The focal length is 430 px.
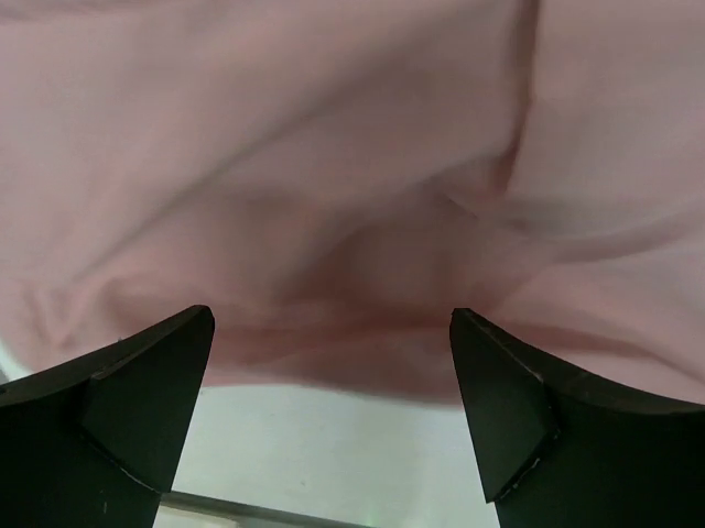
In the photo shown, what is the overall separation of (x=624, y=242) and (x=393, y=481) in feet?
0.691

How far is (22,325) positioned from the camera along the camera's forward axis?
10.00 inches

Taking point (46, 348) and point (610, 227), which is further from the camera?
point (46, 348)

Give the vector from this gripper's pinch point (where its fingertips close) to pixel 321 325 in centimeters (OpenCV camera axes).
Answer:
(-0.5, 0.8, 4.0)

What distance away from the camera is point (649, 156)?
13.2 centimetres

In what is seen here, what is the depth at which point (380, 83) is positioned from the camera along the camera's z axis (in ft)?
0.447

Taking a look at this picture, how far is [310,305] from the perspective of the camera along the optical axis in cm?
18.5

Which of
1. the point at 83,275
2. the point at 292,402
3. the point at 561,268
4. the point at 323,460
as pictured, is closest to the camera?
the point at 561,268

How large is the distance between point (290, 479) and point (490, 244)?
239mm

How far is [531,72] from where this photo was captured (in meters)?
0.125

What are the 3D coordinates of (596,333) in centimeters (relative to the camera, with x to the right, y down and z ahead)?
(9.3, 2.4, 15.8)

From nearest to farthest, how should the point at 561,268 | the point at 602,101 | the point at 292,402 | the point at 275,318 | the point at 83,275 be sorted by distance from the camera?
the point at 602,101 < the point at 561,268 < the point at 275,318 < the point at 83,275 < the point at 292,402

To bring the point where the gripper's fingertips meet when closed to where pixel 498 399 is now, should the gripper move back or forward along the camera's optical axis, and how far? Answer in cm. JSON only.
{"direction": "back", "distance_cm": 4.8}

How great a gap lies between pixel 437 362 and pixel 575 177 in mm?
94

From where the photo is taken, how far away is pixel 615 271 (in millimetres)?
153

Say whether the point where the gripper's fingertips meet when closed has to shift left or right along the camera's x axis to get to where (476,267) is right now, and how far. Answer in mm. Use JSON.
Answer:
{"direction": "right", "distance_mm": 54}

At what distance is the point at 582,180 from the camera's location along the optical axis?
13.6 cm

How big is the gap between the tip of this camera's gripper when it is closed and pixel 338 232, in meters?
0.034

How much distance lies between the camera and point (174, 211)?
0.176 meters

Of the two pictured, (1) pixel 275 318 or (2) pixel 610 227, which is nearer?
(2) pixel 610 227

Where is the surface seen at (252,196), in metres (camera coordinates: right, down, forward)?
(-0.035, -0.028, 0.167)

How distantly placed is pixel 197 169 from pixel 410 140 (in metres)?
0.081

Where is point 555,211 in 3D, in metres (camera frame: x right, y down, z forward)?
(0.069, -0.019, 0.141)

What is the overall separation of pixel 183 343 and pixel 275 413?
15.3cm

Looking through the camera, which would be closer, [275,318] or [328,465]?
[275,318]

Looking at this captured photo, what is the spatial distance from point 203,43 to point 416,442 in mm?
227

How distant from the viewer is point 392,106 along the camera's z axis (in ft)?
0.458
